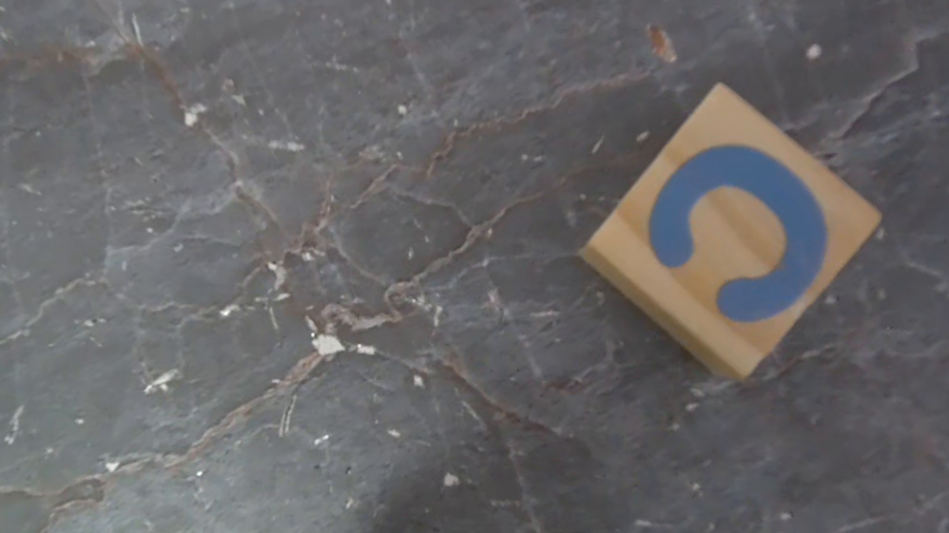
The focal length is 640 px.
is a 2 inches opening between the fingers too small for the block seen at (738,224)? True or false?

false

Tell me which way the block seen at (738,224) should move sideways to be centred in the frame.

left

